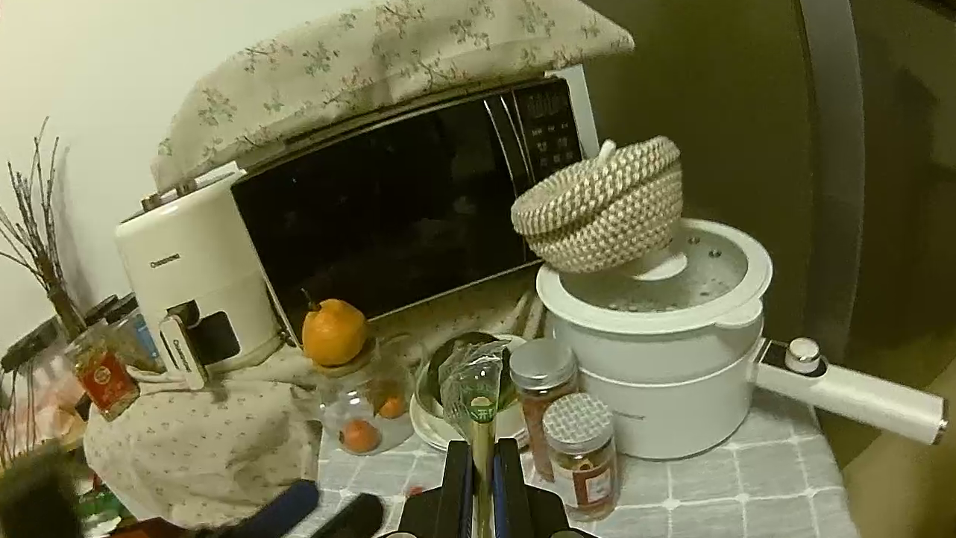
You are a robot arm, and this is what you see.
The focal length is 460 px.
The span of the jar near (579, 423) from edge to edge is 5.4 cm.
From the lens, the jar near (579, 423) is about 36.0 cm away.
